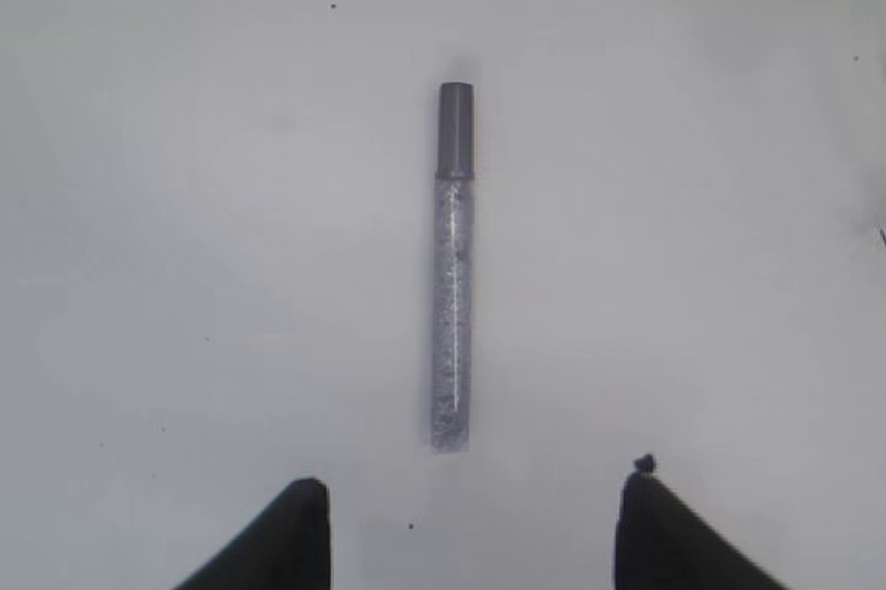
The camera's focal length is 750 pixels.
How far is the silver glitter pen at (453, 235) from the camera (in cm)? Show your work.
Actual size ~ 12.9 cm
Opposite edges: (449, 452), (456, 83)
Size in pixels = sqrt((456 - 449)**2 + (452 - 83)**2) = 369 px
Depth = focal length * actual size / size in pixels = 750 * 12.9 / 369 = 26.2 cm
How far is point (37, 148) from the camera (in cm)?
25.3
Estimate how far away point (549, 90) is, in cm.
26.9
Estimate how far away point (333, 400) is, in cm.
27.1
